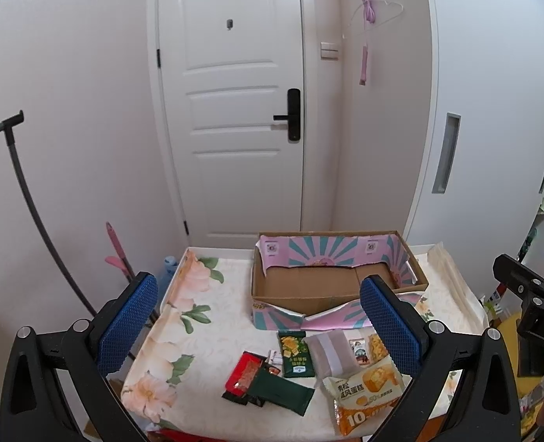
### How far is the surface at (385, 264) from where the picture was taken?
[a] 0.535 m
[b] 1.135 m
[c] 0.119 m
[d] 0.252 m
[a]

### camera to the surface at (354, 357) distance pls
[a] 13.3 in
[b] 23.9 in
[a]

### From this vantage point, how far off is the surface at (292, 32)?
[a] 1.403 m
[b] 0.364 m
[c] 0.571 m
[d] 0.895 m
[d]

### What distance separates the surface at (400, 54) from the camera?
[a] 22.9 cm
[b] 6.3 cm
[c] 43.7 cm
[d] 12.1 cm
[c]

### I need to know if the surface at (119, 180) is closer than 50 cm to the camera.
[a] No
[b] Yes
[a]

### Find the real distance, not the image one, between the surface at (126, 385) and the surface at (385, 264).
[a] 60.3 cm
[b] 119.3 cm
[a]

